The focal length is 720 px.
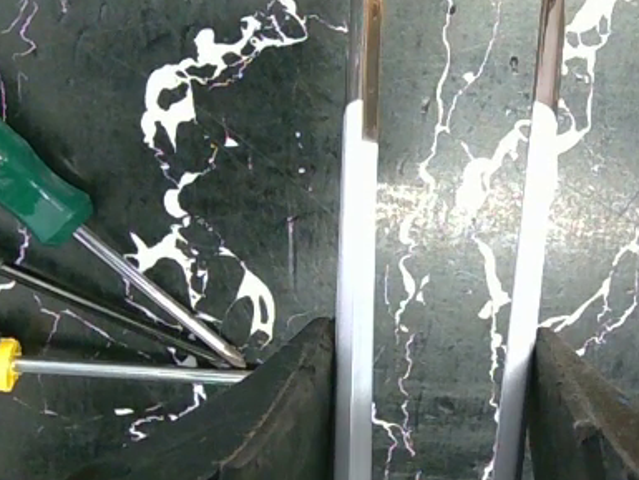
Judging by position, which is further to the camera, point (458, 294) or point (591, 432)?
point (458, 294)

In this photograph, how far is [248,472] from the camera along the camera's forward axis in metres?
0.076

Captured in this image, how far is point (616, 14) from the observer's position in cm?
23.3

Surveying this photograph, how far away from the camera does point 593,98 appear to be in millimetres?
243

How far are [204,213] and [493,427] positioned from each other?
0.465ft

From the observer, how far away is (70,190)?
24.1 centimetres

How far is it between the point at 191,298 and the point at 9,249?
0.198 feet

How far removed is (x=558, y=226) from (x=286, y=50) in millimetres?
115

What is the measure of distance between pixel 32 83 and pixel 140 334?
0.291 ft

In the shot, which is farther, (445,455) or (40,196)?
(445,455)

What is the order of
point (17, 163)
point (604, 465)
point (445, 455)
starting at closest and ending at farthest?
1. point (604, 465)
2. point (17, 163)
3. point (445, 455)

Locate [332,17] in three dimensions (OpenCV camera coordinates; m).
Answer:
(0.005, -0.072, 0.234)

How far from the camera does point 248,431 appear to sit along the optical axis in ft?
0.295

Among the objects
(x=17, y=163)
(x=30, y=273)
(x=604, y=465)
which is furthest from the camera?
(x=30, y=273)

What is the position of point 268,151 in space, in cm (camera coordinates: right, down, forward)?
(-1.6, -2.9, 24.8)

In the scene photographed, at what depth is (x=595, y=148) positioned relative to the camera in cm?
24.9

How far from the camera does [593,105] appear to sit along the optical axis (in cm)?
24.3

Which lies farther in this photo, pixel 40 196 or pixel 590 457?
pixel 40 196

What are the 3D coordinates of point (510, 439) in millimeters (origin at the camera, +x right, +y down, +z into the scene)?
(33, 35, 120)

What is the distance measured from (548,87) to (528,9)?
11.3cm

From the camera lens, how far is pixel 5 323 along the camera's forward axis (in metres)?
0.266

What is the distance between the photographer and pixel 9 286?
0.262 metres
